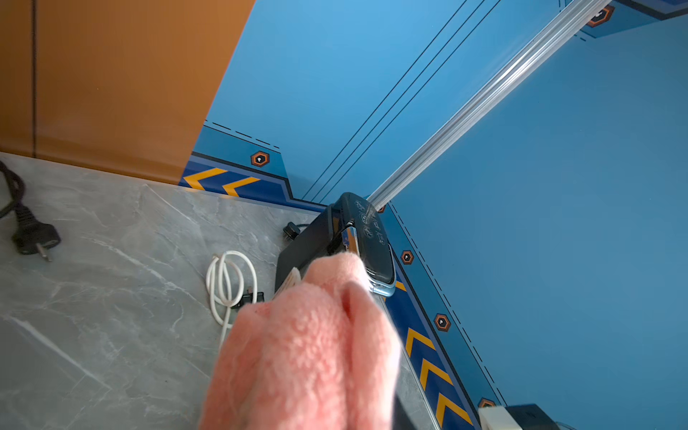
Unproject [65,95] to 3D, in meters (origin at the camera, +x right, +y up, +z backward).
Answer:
(-0.389, 0.156, -0.344)

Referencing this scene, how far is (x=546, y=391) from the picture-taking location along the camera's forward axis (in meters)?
0.522

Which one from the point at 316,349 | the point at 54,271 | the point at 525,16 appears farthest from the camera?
the point at 525,16

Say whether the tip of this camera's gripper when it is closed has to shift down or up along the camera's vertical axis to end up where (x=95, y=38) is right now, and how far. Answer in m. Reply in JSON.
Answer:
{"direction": "up", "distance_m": 0.261}

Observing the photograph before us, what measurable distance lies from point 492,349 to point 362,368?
712mm

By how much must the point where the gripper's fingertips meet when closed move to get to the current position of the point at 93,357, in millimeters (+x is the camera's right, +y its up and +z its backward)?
(-299, -118, -200)

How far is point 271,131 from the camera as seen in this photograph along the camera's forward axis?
523 millimetres

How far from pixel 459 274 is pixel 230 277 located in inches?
23.20

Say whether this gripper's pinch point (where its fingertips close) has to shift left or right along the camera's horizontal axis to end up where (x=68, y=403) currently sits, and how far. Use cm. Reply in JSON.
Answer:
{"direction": "left", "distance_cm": 29.4}

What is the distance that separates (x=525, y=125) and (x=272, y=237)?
698mm

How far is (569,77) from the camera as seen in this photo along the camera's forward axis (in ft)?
1.867

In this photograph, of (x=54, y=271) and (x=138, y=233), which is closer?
(x=54, y=271)

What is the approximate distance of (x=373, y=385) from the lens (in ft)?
0.205

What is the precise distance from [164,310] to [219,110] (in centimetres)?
33.0

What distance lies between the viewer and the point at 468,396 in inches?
24.28

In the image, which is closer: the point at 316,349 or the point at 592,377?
the point at 316,349

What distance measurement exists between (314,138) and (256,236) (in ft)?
0.854

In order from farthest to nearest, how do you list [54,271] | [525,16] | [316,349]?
[525,16]
[54,271]
[316,349]

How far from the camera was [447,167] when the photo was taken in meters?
0.738

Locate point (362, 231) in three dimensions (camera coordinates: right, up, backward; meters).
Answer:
(0.043, -0.032, -0.407)

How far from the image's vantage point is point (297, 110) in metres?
0.509

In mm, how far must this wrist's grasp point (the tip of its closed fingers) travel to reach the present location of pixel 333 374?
33

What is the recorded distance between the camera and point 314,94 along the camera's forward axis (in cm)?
49.2

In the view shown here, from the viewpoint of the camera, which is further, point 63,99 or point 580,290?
point 580,290

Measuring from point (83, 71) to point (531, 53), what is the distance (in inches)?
35.39

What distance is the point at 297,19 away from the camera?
15.10 inches

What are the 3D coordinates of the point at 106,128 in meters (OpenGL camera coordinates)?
(-0.380, 0.128, -0.397)
